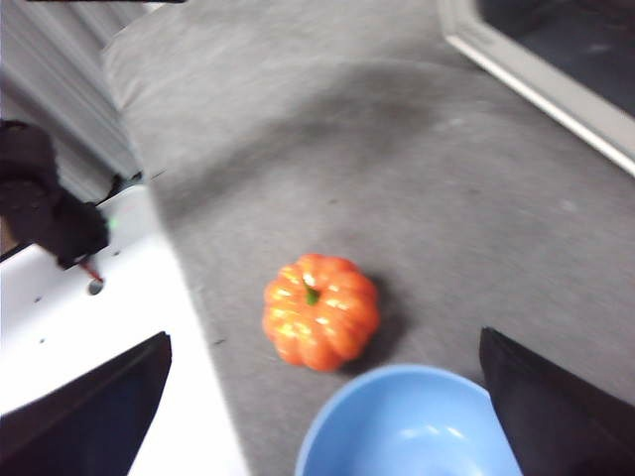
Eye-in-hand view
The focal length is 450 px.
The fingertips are 20.7 cm off the table.
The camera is 32.4 cm above the table.
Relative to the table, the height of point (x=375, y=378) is 5.2 cm.
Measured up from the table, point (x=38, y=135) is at 11.6 cm.
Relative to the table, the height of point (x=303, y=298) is 4.9 cm.
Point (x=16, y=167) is 12.4 cm above the table.
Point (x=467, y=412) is 2.1 cm above the table.
